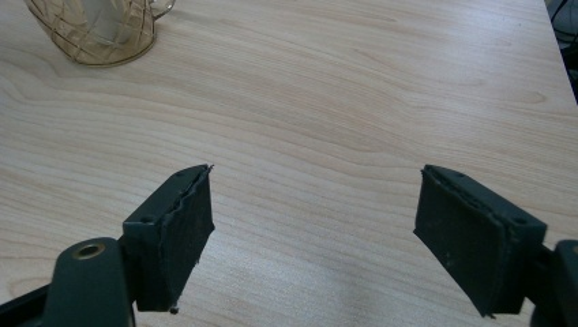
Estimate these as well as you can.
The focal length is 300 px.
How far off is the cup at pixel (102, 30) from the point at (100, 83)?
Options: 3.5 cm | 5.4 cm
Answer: 3.5 cm
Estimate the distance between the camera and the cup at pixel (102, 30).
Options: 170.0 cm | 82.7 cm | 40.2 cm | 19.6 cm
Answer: 19.6 cm
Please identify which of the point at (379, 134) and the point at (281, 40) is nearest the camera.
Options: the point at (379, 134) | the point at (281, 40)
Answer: the point at (379, 134)
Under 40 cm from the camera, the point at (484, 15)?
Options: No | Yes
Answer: Yes
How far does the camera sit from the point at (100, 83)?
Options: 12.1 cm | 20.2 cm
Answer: 20.2 cm
